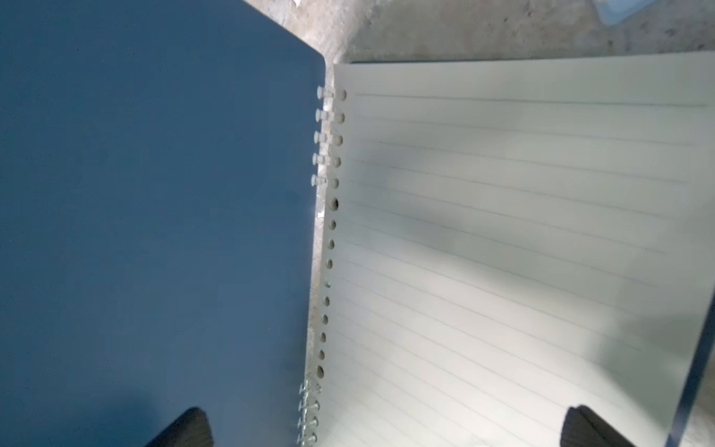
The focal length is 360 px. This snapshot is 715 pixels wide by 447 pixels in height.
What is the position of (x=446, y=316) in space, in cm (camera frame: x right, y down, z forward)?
(3.7, 3.6, 14.5)

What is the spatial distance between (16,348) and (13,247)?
0.019 meters

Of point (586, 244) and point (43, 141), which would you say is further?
point (586, 244)

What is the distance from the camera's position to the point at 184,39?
0.097 metres

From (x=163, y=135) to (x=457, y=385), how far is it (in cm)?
13.3

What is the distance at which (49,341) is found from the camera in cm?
7.7

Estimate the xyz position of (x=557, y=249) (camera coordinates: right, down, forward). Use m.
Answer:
(0.067, 0.008, 0.116)

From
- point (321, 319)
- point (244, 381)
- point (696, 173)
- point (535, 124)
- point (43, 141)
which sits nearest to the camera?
point (43, 141)

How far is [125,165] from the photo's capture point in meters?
0.087

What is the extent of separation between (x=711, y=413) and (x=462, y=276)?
0.079m

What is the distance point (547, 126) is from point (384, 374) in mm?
121

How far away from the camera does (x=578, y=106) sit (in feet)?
0.359

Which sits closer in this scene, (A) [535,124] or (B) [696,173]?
(B) [696,173]

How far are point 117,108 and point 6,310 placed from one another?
4.3cm

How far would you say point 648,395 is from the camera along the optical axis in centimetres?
10.3

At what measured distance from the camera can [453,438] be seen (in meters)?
0.147

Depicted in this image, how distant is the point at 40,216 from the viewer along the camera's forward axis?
0.073 m

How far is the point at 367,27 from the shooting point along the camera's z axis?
0.529 feet

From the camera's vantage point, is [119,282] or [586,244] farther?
[586,244]

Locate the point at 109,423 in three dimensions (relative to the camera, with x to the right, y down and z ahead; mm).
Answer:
(-62, 47, 92)

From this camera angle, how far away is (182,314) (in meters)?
0.109

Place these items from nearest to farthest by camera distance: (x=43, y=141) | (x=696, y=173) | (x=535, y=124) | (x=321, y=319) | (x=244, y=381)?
(x=43, y=141) → (x=696, y=173) → (x=535, y=124) → (x=244, y=381) → (x=321, y=319)

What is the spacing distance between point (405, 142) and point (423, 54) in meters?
0.033
